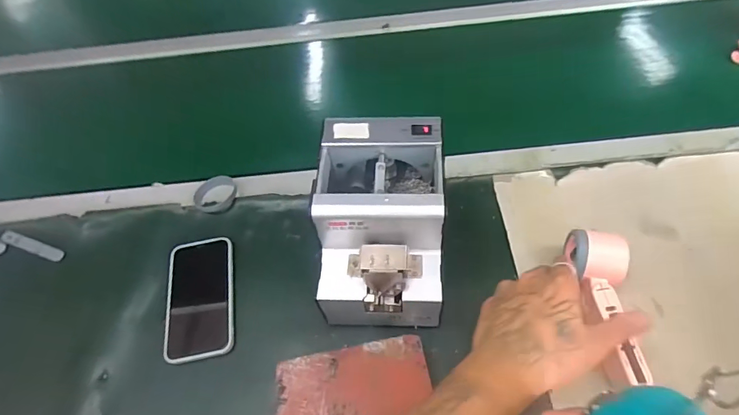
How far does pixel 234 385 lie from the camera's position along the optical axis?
0.46 m

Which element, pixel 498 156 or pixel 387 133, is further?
pixel 498 156

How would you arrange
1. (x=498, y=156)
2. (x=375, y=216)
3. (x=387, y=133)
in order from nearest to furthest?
(x=375, y=216) < (x=387, y=133) < (x=498, y=156)

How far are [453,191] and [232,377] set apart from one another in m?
0.34

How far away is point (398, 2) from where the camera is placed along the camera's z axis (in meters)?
1.64

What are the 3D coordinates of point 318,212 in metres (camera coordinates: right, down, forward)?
(-0.046, 0.005, 0.401)

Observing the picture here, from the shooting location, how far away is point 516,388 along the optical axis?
315mm

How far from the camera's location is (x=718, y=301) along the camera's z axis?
0.44m

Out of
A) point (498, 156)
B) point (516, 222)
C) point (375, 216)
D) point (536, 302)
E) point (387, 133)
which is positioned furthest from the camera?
point (498, 156)

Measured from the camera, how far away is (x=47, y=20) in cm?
123.1

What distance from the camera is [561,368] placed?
31.9 centimetres

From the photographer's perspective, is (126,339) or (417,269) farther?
(126,339)

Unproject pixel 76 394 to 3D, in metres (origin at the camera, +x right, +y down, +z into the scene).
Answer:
(-0.317, 0.202, 0.477)

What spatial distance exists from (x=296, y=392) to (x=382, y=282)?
0.13 metres

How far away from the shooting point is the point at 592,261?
442 mm

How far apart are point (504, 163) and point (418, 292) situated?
0.851 ft

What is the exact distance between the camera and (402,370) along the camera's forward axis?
0.41m

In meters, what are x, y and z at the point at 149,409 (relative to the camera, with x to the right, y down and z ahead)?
(-0.225, 0.207, 0.449)

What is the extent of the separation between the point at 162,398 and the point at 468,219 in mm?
393

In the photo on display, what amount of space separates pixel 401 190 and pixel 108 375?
370 millimetres

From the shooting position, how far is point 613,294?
1.399 feet

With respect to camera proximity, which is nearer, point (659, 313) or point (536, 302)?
point (536, 302)

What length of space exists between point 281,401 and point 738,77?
2.833 feet
